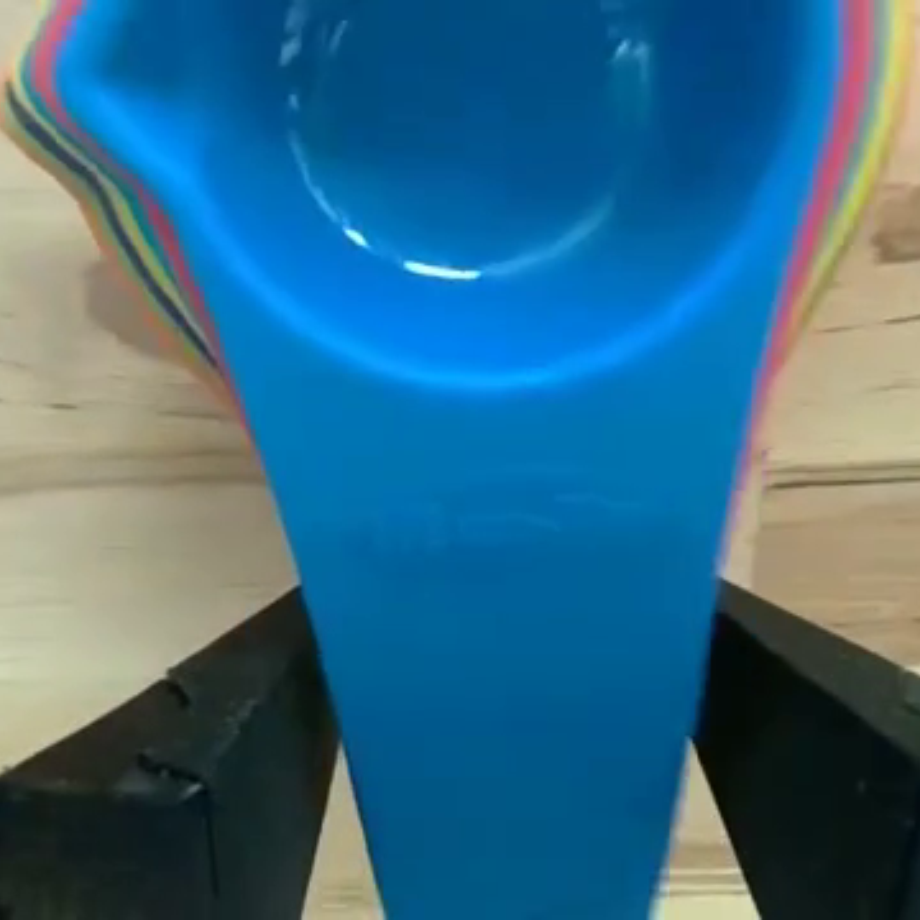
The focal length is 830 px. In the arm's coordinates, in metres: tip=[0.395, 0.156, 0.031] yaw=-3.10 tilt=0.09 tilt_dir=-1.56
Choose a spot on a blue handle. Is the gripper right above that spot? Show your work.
Blue handle: at (517, 614)
Going straight down, the gripper lands at: (518, 603)
Offset right in the image ≈ -0.003 m
Offset up in the image ≈ 0.013 m
Image right, in the arm's axes = (cos(yaw), sin(yaw)) = (cos(-3.10), sin(-3.10)) = (-0.999, -0.042)
Image up, in the arm's axes = (-sin(yaw), cos(yaw)) = (0.042, -0.999)
Move = offset right × image right + offset up × image up = -0.003 × (-0.999, -0.042) + 0.013 × (0.042, -0.999) = (0.004, -0.013) m
New position = tip + move = (0.395, 0.156) + (0.004, -0.013) = (0.399, 0.143) m
Distance to move = √(0.004² + (-0.013)²) = 0.014 m
Lined up (within 0.02 m)? 0.014 < 0.02, so yes
